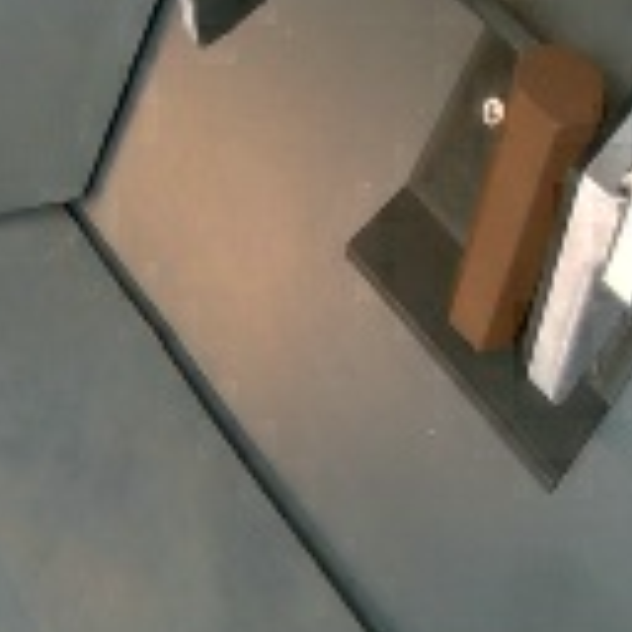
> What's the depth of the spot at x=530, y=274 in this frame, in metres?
Depth: 0.300m.
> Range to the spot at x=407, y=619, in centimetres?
Maybe 39.1cm.
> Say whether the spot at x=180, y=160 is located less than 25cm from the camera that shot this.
no
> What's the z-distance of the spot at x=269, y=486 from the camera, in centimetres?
Maybe 43.1cm.
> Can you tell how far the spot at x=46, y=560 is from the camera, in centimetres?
Close to 40.9cm.
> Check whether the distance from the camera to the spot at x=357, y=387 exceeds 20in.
no
